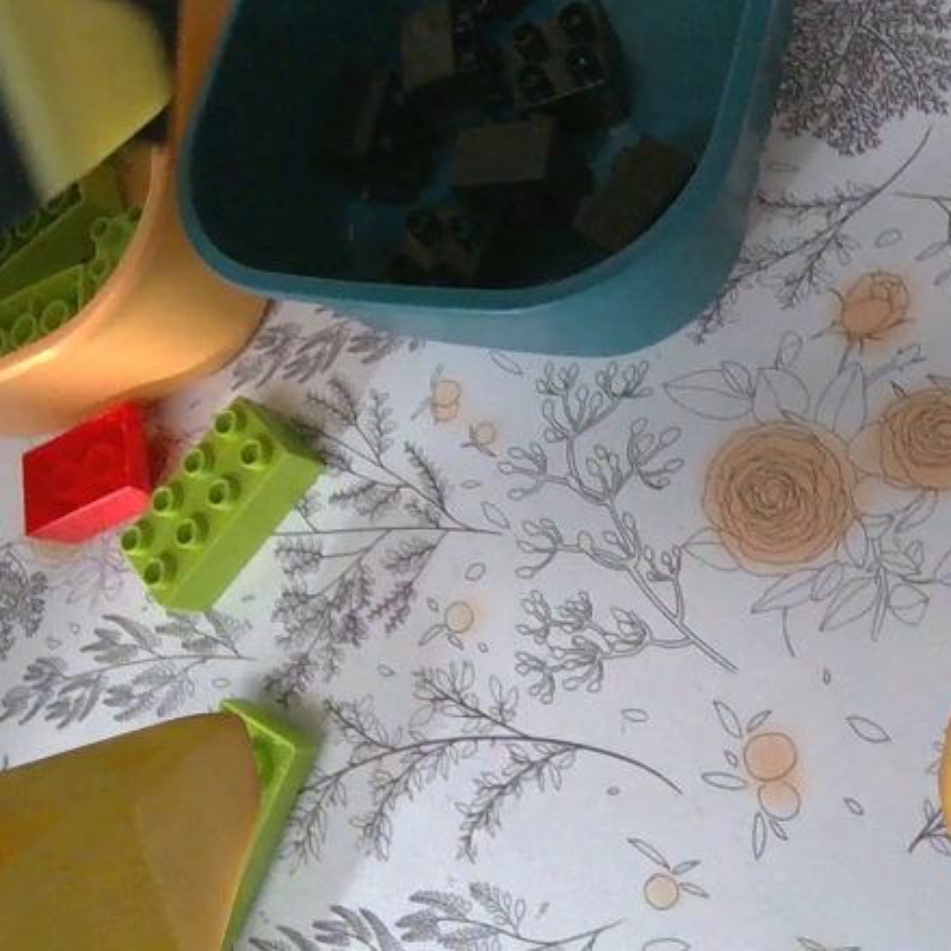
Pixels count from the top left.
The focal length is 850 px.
If the wider lime-green brick near column 48, row 243 were pushed to the right in the image, would it end up nearer the photo's centre?
=> Yes
Reading across the image the way English is read, which one comes earlier, the wider lime-green brick near column 48, row 243 or the lime-green lego near column 249, row 474?
=> The wider lime-green brick
After a quarter turn to the left, which edge would the lime-green lego near column 249, row 474 be closer to, the bottom or top?
=> Bottom
